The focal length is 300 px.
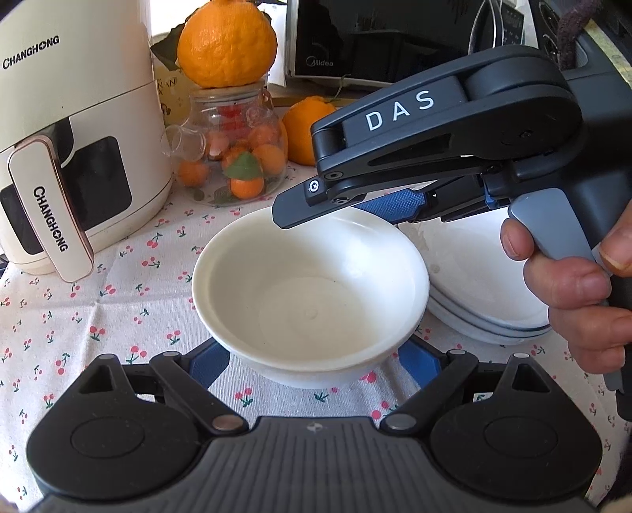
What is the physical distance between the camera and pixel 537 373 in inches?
2.75

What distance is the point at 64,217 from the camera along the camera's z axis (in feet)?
0.488

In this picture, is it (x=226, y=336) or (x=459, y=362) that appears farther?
(x=226, y=336)

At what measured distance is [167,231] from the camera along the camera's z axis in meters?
0.262

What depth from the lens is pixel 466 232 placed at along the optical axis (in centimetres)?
28.4

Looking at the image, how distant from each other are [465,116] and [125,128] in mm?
260

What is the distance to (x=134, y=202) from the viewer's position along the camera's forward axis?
24.3cm

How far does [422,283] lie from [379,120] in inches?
3.20

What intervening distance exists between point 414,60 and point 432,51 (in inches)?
1.70

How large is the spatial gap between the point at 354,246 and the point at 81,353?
0.211 m

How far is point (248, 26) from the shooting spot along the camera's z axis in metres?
0.183

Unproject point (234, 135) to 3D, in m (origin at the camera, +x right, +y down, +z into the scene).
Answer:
(-0.082, -0.138, 0.275)

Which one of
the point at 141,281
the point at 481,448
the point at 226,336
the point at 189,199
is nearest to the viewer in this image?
the point at 481,448

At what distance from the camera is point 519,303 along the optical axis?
0.224m

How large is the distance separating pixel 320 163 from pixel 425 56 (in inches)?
18.50

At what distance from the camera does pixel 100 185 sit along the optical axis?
0.667 ft

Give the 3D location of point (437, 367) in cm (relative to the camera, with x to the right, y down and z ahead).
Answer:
(4.7, 3.8, 10.0)

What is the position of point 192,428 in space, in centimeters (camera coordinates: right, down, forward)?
(-2.7, 3.6, 5.5)

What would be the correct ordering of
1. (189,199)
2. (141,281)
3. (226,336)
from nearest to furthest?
(226,336) → (141,281) → (189,199)

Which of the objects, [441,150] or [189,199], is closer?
[441,150]

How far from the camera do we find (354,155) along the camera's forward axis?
7.5cm

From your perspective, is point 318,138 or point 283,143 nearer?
point 318,138

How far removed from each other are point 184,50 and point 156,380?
0.872ft
